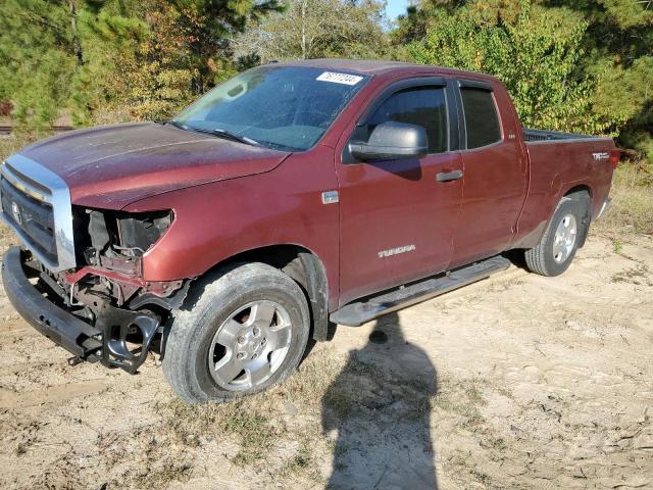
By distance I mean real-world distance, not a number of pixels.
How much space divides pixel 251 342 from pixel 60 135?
2.00 m

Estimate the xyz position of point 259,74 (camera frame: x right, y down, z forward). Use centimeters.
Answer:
(-53, -136, 444)

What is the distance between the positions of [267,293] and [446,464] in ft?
4.50

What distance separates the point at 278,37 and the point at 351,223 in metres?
22.5

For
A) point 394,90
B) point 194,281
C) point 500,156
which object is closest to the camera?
point 194,281

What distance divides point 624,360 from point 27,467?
4.17 meters

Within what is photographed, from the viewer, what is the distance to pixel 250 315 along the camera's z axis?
3.29 meters

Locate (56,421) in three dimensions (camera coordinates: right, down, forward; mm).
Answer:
(-1529, 997, 3154)

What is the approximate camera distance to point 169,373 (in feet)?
10.1

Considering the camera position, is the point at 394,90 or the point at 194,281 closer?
the point at 194,281

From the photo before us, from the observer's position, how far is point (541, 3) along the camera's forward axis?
13.0 metres

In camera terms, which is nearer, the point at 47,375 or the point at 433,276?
the point at 47,375

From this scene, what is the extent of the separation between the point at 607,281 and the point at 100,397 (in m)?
5.26

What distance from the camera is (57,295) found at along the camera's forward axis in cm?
350

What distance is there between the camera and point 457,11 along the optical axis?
49.2 ft

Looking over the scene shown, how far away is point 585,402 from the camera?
376 centimetres

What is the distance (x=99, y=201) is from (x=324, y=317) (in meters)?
1.59

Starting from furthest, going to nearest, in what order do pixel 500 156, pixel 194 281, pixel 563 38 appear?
pixel 563 38 → pixel 500 156 → pixel 194 281

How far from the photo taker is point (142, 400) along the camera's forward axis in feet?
11.1

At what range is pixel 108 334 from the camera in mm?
2938

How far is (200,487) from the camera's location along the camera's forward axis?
273 centimetres

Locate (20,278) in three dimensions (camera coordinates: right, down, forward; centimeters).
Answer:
(-191, 21, 348)

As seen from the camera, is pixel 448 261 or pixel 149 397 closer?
pixel 149 397
